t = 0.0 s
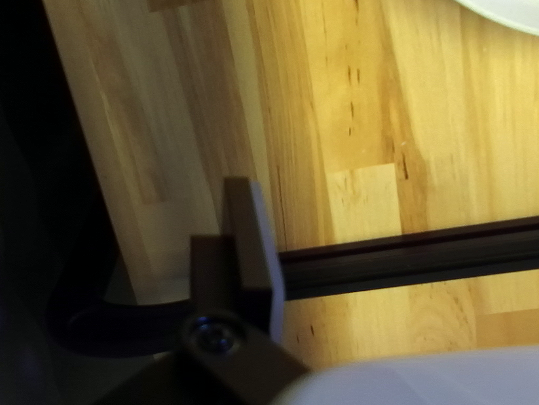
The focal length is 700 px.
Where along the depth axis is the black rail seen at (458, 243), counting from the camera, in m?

The camera is 0.380 m from the black rail seen at (458, 243).

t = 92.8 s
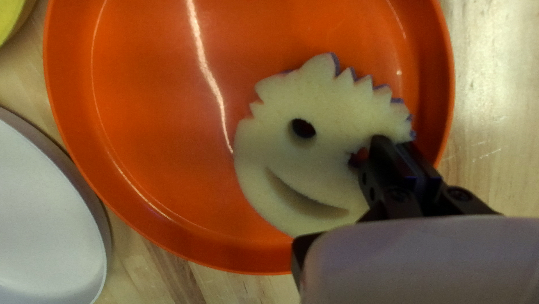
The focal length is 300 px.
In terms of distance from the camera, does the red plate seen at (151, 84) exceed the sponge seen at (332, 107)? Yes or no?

Yes.

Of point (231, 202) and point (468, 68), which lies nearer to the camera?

Point (468, 68) is closer.

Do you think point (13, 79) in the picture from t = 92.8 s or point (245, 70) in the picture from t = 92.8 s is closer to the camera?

Should be point (245, 70) in the picture from t = 92.8 s.

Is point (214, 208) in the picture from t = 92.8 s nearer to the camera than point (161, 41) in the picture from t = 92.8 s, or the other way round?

The nearer one is point (161, 41) in the picture from t = 92.8 s.

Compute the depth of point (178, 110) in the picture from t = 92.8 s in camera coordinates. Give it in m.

0.210 m.

